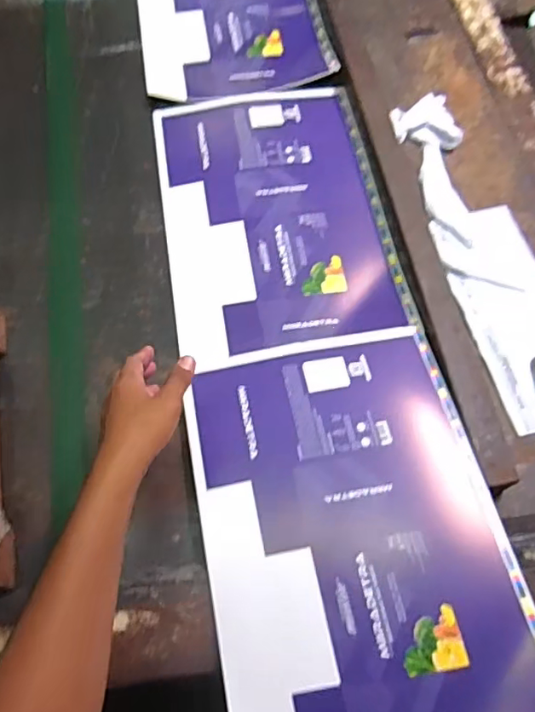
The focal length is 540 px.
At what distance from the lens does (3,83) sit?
0.88 metres

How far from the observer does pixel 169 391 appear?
1.634ft

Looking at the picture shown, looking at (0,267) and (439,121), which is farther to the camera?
(439,121)

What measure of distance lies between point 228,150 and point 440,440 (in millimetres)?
502

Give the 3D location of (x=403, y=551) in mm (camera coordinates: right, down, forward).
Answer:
(131, 191, 515)

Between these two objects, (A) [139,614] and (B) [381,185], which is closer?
(A) [139,614]

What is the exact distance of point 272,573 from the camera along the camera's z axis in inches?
20.09

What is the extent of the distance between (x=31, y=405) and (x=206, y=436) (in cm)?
22.3

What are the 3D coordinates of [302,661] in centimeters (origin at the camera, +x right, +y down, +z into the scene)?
(3.1, 28.0, 47.2)

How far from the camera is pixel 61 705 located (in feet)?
1.13

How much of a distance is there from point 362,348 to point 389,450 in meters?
0.13

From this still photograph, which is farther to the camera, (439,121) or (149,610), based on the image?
(439,121)

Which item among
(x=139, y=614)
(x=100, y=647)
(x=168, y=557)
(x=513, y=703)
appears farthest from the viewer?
(x=168, y=557)

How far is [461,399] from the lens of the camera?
0.59 m

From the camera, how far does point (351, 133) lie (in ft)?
2.71

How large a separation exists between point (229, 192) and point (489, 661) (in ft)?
2.06

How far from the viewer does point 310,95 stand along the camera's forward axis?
0.86 metres

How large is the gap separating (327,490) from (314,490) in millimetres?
13

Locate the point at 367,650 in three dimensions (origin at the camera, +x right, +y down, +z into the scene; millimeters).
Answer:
(91, 268, 473)

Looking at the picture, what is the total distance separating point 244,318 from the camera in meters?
0.68

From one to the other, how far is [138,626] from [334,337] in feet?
1.24

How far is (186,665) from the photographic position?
18.88 inches

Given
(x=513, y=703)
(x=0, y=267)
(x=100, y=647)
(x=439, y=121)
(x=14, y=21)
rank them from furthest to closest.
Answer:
(x=14, y=21) > (x=439, y=121) > (x=0, y=267) > (x=513, y=703) > (x=100, y=647)
